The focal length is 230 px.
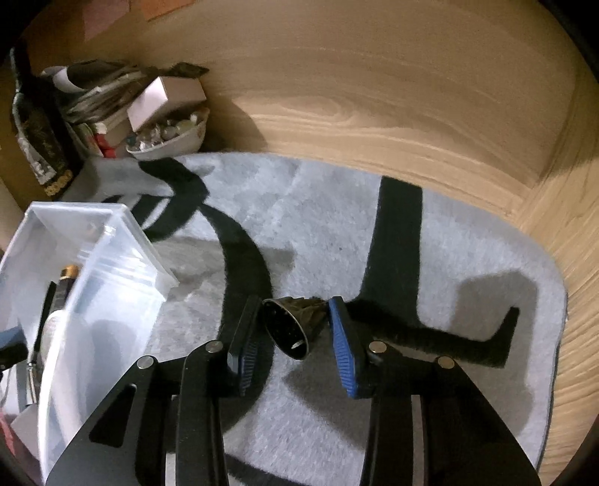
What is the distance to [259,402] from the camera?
0.106m

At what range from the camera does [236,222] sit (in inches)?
7.04

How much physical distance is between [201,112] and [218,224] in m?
0.154

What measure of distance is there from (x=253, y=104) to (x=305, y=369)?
272mm

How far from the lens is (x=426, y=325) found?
0.128 meters

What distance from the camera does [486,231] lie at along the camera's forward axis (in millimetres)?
155

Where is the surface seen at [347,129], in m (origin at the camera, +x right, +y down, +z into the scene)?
(0.060, -0.131, 0.228)

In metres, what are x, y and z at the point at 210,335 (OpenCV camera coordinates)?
(-0.051, 0.055, 0.129)

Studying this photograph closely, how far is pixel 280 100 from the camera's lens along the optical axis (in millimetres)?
222

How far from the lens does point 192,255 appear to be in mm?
162

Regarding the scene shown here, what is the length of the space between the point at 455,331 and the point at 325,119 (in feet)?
0.784

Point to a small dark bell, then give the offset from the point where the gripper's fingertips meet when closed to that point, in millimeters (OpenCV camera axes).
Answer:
(288,325), offset (-4, 4, -14)

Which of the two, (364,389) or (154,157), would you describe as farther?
(154,157)

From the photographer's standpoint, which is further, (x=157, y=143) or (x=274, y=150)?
(x=274, y=150)

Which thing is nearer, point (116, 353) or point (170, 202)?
point (116, 353)

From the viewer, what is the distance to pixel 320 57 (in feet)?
0.557

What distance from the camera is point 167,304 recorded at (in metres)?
0.139

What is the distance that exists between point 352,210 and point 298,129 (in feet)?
0.433

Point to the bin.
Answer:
(75, 217)

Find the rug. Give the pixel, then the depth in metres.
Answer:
[467,243], 0.154 metres
